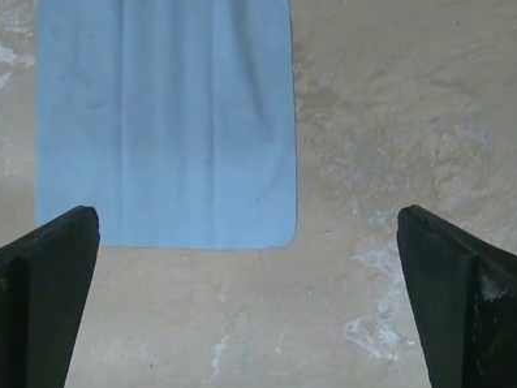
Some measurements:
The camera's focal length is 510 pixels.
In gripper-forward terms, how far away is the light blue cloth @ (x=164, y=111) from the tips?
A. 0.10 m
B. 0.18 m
A
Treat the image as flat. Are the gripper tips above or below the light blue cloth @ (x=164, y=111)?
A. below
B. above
A
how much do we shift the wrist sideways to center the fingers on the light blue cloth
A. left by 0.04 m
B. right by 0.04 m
A
